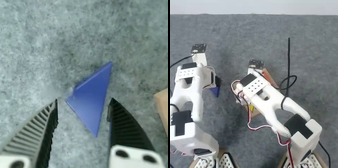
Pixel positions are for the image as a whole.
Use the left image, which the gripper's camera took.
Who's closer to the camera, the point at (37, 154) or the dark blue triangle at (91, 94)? point at (37, 154)
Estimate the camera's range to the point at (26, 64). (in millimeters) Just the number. 128
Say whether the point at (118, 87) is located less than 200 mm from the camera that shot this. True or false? true
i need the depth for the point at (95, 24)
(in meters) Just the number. 0.125
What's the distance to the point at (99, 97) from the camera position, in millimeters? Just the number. 131
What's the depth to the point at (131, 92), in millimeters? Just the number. 142
